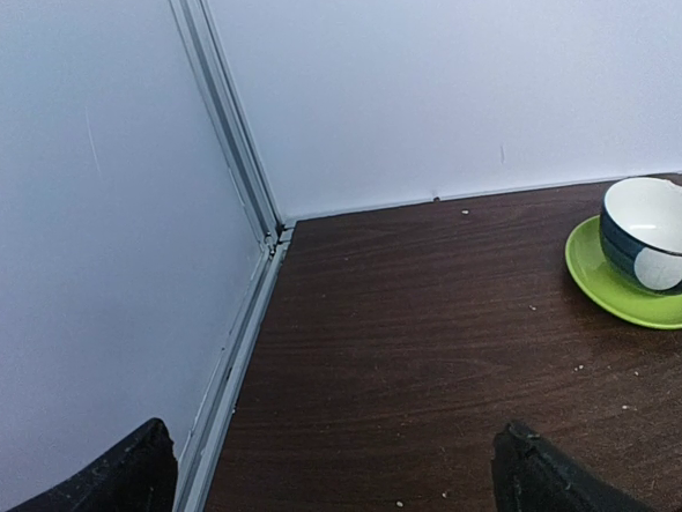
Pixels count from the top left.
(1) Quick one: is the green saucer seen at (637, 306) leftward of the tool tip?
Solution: No
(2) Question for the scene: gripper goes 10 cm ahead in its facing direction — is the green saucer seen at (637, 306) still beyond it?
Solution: Yes
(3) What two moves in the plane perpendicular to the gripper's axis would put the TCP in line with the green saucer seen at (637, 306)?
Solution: Right by 23.6 cm, then down by 5.3 cm
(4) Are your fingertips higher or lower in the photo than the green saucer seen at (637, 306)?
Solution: Lower
